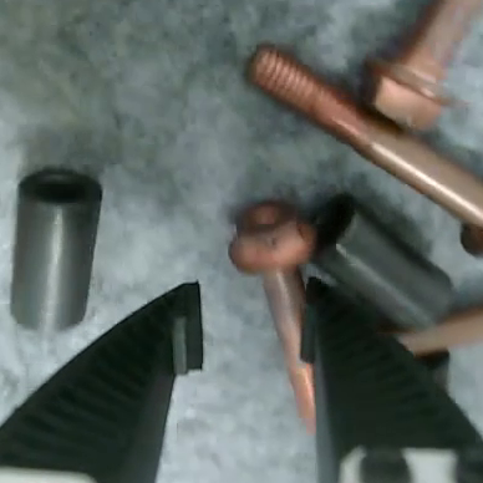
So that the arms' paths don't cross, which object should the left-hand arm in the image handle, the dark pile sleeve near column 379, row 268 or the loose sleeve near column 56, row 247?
the loose sleeve

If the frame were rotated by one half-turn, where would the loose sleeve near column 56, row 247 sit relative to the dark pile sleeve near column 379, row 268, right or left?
right

